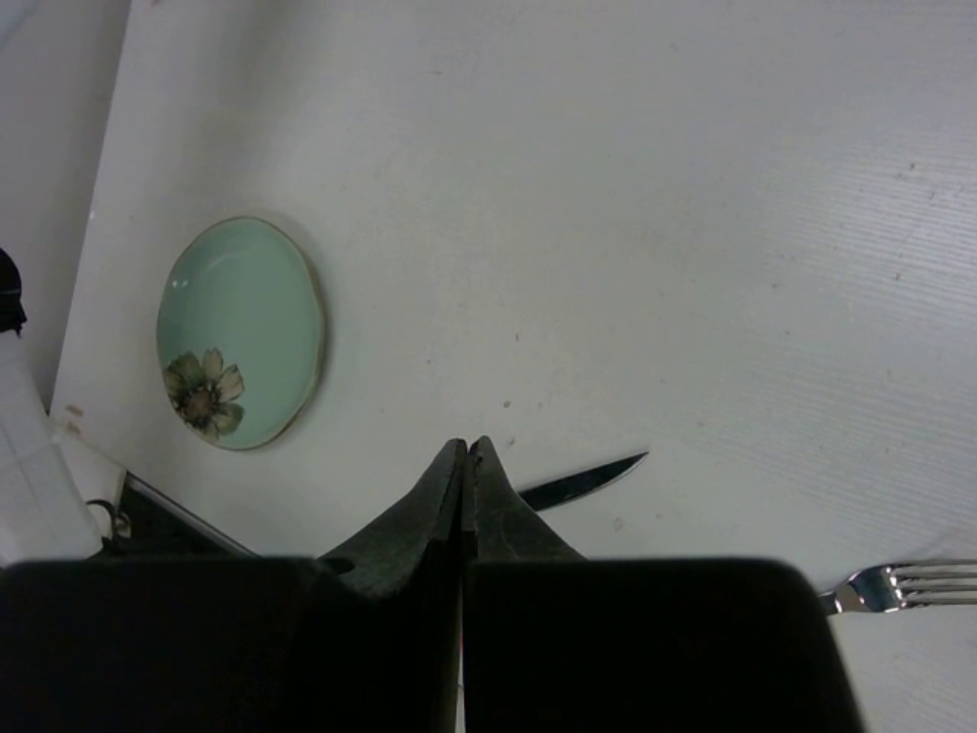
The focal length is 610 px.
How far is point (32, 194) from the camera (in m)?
0.610
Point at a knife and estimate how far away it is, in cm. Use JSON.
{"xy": [565, 489], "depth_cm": 39.9}
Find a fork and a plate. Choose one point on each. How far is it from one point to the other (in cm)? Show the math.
Fork: at (883, 588), depth ≈ 32.0 cm
Plate: at (238, 324), depth ≈ 53.2 cm
Offset in the image plane ≈ 46.1 cm
Depth offset = 53.2 − 32.0 = 21.2 cm
Total distance = √(offset in the image plane² + depth offset²) = √(46.1² + 21.2²) = 50.7 cm
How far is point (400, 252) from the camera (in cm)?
46.0
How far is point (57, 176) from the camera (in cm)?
62.2
